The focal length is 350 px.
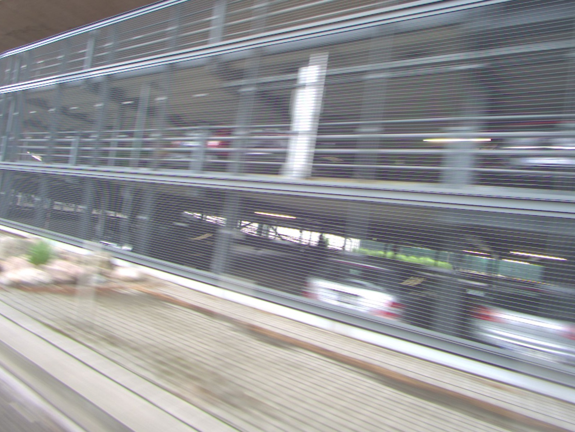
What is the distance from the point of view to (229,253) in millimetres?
6559

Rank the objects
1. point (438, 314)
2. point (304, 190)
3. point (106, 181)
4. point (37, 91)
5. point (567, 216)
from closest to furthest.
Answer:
point (567, 216) < point (304, 190) < point (438, 314) < point (106, 181) < point (37, 91)

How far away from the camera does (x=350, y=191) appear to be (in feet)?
17.6

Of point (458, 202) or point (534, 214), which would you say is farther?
point (458, 202)

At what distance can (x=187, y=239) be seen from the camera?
704 cm

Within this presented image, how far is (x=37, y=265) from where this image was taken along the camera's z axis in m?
6.06

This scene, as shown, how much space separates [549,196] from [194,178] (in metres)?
5.84

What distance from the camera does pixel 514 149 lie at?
4356 millimetres

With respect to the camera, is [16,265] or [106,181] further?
[106,181]

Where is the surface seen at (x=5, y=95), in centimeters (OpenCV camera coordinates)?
(-1016, -417, 1297)

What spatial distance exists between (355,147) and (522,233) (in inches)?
99.2

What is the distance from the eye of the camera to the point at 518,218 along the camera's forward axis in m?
4.53

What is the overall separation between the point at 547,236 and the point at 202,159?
19.7 ft

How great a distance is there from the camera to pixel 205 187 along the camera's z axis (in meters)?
6.99

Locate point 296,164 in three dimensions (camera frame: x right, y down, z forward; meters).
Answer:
(0.16, -0.84, 6.01)

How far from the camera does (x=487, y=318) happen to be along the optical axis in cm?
563

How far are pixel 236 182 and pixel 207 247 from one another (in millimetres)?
1332

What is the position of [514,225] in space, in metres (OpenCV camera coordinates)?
(2.94, 0.11, 4.56)

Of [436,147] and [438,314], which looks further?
[438,314]

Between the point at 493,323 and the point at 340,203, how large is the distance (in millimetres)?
3025

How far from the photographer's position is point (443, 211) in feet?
16.1

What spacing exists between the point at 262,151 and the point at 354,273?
2.84 meters

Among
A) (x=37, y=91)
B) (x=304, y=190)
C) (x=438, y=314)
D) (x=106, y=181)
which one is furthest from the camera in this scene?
(x=37, y=91)
